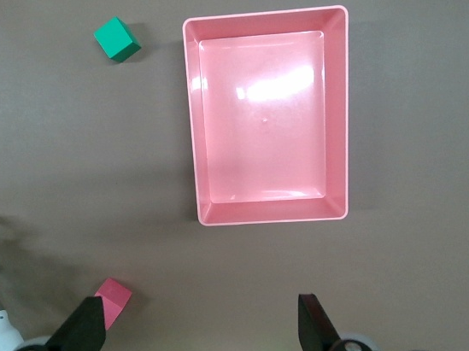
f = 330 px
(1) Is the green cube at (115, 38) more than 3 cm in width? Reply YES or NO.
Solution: YES
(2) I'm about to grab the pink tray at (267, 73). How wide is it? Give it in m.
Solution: About 0.244 m.
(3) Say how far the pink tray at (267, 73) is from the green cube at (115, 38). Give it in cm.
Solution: About 26.1 cm.
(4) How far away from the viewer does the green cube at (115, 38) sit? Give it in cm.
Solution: The camera is 53.6 cm from the green cube at (115, 38).
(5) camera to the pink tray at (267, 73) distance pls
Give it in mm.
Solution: Estimated at 582 mm.
